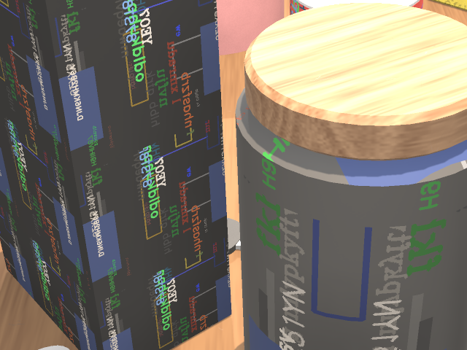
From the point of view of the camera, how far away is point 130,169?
1.047 ft

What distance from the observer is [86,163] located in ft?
1.002

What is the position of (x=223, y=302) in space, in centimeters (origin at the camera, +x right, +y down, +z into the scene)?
(-0.4, 5.5, 38.7)

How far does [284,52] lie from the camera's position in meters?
0.278

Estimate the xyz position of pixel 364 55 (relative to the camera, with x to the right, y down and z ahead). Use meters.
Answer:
(0.040, -0.037, 0.276)

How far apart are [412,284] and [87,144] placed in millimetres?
115

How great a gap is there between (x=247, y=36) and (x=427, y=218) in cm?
34.9

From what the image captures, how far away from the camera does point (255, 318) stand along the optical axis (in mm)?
315

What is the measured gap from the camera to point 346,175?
255mm

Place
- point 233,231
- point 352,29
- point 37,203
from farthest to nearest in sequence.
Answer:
point 233,231 → point 37,203 → point 352,29

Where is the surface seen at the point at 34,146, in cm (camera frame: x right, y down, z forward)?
(-7.2, -1.0, 32.6)

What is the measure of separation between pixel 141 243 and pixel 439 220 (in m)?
0.121

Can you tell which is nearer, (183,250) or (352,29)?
(352,29)

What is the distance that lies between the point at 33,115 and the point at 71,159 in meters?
0.026

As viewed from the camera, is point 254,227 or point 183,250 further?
point 183,250

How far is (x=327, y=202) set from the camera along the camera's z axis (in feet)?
0.855

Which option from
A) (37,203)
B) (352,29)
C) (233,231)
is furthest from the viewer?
(233,231)

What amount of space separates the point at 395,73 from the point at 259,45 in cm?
4.4

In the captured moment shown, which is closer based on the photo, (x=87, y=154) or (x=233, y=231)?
(x=87, y=154)

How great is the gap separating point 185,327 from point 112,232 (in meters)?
0.071

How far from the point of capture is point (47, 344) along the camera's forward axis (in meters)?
0.384

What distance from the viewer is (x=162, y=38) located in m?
0.302

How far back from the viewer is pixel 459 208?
26.8cm
